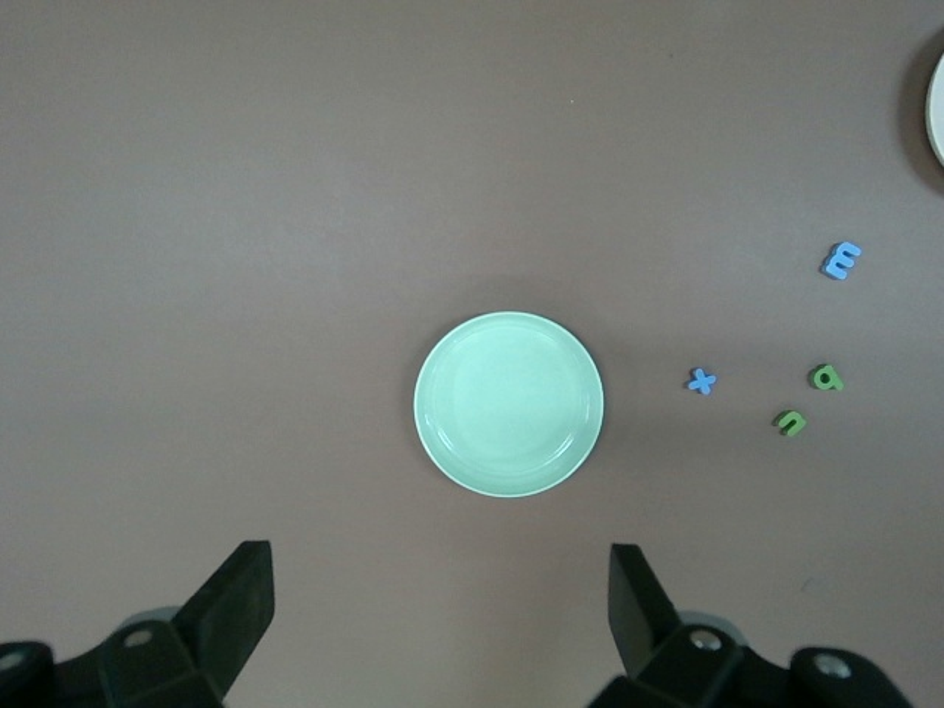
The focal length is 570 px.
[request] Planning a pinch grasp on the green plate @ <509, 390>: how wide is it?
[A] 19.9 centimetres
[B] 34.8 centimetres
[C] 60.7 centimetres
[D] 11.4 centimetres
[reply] A
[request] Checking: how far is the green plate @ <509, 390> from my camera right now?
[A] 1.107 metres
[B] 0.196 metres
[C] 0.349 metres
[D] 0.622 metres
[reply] D
